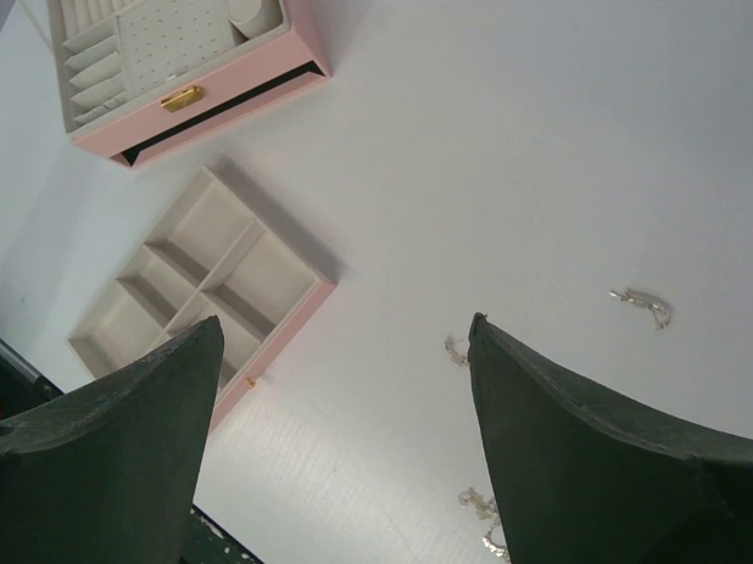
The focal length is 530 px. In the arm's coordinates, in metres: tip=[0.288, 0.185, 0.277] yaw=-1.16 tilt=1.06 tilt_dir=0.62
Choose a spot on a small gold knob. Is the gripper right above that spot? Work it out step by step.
Small gold knob: at (191, 94)
Going straight down, the gripper lands at: (469, 336)
Offset right in the image ≈ -0.214 m
Offset up in the image ≈ 0.202 m
Image right, in the arm's axes = (cos(yaw), sin(yaw)) = (cos(-1.16), sin(-1.16)) = (0.399, -0.917)
Image up, in the arm's axes = (-sin(yaw), cos(yaw)) = (0.917, 0.399)
Move = offset right · image right + offset up · image up = -0.214 · (0.399, -0.917) + 0.202 · (0.917, 0.399) = (0.100, 0.277) m
Goal = tip + move = (0.288, 0.185) + (0.100, 0.277) = (0.388, 0.462) m
Length of the move = √(0.100² + 0.277²) = 0.294 m
Lined up (within 0.02 m)? 0.294 ≥ 0.02, so no
